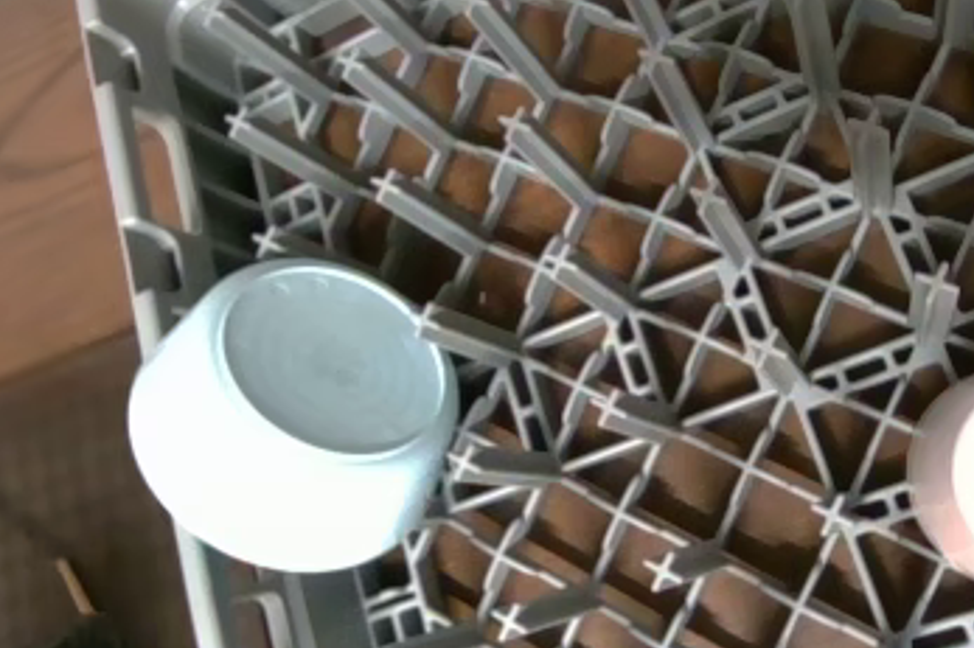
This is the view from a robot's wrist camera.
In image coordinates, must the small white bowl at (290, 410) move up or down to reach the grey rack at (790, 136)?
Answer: up
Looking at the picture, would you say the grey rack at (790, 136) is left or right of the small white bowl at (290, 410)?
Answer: right
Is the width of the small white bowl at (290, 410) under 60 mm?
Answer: no
